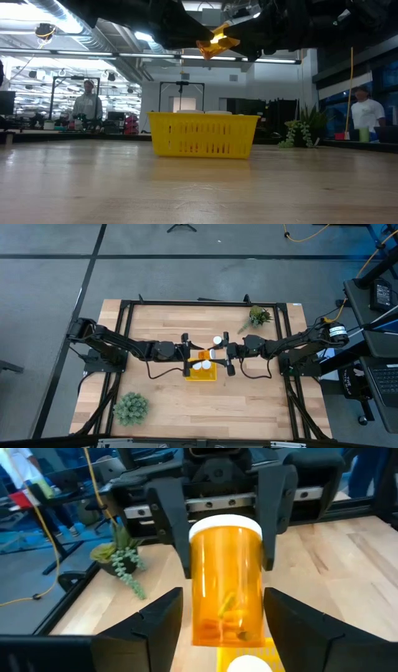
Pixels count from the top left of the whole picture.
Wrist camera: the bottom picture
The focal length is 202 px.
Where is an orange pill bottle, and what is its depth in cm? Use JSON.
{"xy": [225, 588], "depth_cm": 10.2}
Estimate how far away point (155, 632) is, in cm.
6.5
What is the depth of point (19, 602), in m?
2.11
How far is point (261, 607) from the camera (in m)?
0.11
